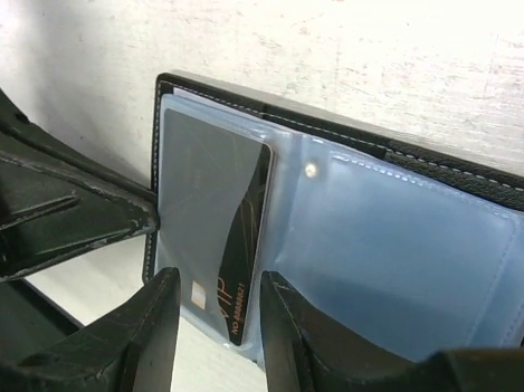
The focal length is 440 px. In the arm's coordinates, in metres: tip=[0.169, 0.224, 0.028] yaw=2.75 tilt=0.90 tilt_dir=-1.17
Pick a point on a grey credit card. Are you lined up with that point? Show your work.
Grey credit card: at (213, 171)
Where the gripper would land, going straight down: (252, 263)
Offset right in the image ≈ -0.017 m
Offset up in the image ≈ 0.032 m
Image right, in the arm's axes = (cos(yaw), sin(yaw)) = (cos(2.75), sin(2.75)) = (-0.924, 0.382)
Image up, in the arm's axes = (-sin(yaw), cos(yaw)) = (-0.382, -0.924)
Move = offset right × image right + offset up × image up = -0.017 × (-0.924, 0.382) + 0.032 × (-0.382, -0.924) = (0.003, -0.036) m
Target = tip + move = (0.169, 0.224) + (0.003, -0.036) = (0.172, 0.188) m
Length of the move = √(0.003² + (-0.036)²) = 0.036 m
Lined up (within 0.02 m)? 0.036 ≥ 0.02, so no
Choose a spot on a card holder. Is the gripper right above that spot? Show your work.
Card holder: at (378, 258)
Where the gripper would land, going straight down: (252, 263)
Offset right in the image ≈ 0.046 m
Offset up in the image ≈ 0.012 m
Image right, in the arm's axes = (cos(yaw), sin(yaw)) = (cos(2.75), sin(2.75)) = (-0.924, 0.382)
Image up, in the arm's axes = (-sin(yaw), cos(yaw)) = (-0.382, -0.924)
Move = offset right × image right + offset up × image up = 0.046 × (-0.924, 0.382) + 0.012 × (-0.382, -0.924) = (-0.047, 0.006) m
Target = tip + move = (0.169, 0.224) + (-0.047, 0.006) = (0.122, 0.230) m
Length of the move = √((-0.047)² + 0.006²) = 0.047 m
Lined up (within 0.02 m)? 0.047 ≥ 0.02, so no
